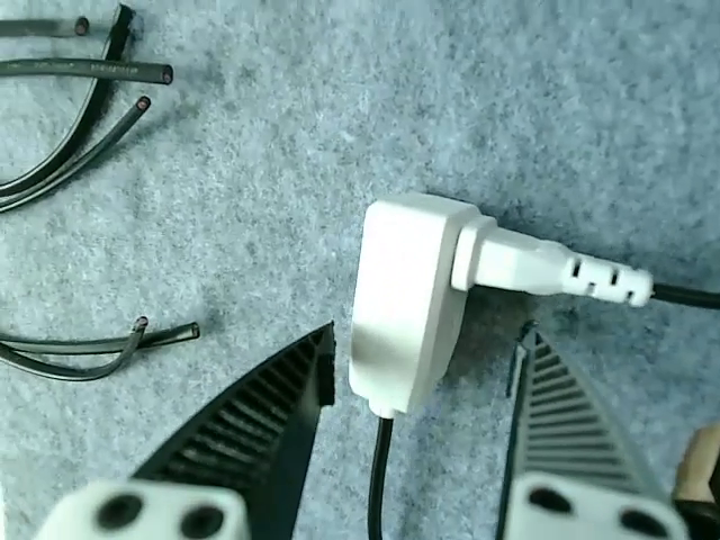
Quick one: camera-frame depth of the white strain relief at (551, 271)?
0.110 meters.
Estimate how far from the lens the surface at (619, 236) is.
0.119 meters.
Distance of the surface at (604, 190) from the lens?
0.117 meters.
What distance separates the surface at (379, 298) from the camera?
0.124 meters.
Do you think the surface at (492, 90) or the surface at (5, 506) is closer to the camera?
The surface at (492, 90).
